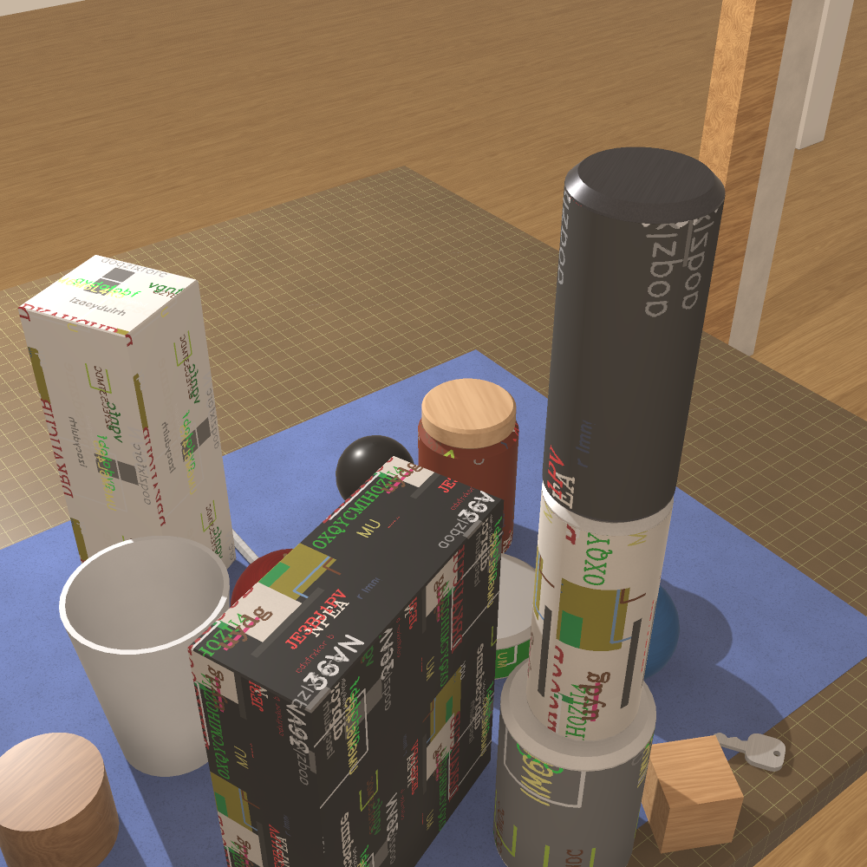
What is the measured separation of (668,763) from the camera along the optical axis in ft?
1.963

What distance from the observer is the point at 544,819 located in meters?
0.544

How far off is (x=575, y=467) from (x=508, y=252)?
28.83 inches

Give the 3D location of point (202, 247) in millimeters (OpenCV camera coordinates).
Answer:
(-231, -186, 1141)

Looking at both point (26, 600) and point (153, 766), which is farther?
point (26, 600)

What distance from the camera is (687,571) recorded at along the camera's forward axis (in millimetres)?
770

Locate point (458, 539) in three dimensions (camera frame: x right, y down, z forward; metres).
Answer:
(0.011, 0.047, 0.507)

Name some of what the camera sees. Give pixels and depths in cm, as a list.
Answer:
- can [567,787]: 52.4 cm

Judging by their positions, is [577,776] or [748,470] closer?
[577,776]

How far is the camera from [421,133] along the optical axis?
3.685m

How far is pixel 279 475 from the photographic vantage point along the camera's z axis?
33.53 inches

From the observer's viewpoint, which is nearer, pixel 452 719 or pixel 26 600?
pixel 452 719

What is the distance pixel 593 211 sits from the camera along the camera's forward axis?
367 mm

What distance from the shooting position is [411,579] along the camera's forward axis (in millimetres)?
487

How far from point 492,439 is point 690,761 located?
0.224 metres

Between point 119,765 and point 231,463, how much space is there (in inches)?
10.85

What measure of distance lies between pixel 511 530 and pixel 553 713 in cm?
26.6

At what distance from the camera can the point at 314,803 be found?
1.530ft
